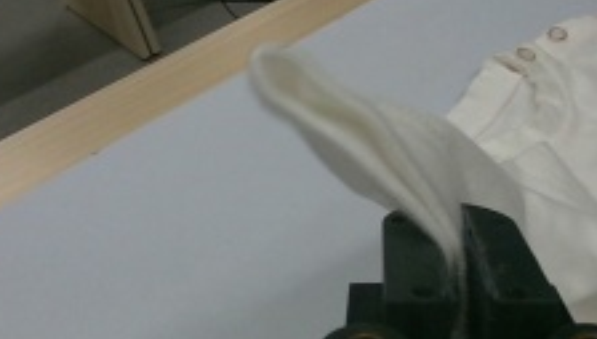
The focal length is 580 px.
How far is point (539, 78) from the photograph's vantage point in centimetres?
33.1

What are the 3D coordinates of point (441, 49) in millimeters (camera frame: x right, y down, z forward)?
(99, -83, 398)

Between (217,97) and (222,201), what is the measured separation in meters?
0.10

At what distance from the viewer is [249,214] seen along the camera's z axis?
12.39 inches

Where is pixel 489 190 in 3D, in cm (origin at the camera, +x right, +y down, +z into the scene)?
(5.1, 0.6, 15.0)

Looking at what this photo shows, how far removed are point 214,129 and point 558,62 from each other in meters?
0.22

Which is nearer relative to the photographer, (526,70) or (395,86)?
(526,70)

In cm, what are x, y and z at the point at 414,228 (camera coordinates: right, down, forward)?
(2.2, 1.1, 10.7)

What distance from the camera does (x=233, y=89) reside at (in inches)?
15.90

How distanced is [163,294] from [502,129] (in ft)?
0.65

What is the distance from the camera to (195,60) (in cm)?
47.9

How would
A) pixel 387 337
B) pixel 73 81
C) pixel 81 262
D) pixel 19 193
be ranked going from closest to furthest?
pixel 387 337 < pixel 81 262 < pixel 19 193 < pixel 73 81

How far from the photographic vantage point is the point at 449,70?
0.38 m

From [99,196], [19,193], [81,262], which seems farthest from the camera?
[19,193]

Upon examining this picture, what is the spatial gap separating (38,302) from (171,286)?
0.07 metres

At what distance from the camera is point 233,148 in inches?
14.10

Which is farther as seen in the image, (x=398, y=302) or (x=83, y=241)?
(x=83, y=241)

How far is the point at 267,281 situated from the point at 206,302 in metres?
0.03

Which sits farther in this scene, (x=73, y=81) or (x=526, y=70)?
(x=73, y=81)

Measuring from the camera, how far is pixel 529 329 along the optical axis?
73 mm

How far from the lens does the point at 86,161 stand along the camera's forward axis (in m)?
0.37

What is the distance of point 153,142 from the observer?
14.80 inches

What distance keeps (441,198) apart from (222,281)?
0.616 ft
